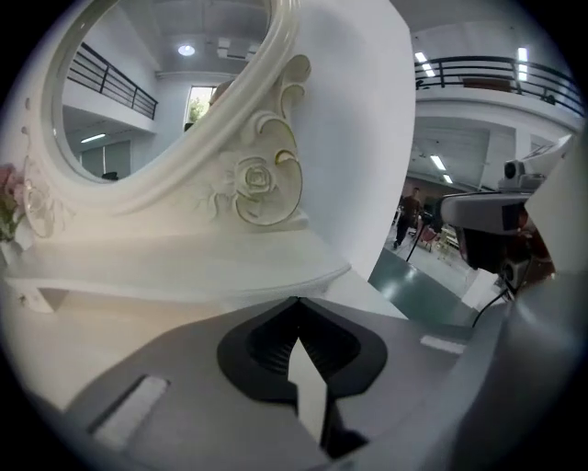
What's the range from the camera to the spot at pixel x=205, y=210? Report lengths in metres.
0.192 metres
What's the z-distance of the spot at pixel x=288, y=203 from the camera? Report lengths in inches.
9.7 inches
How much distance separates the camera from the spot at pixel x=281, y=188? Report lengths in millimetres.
231 millimetres
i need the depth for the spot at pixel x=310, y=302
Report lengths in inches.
3.8 inches
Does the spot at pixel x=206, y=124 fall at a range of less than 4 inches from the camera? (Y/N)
N
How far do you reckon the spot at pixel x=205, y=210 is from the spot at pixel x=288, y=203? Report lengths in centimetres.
14.0 centimetres
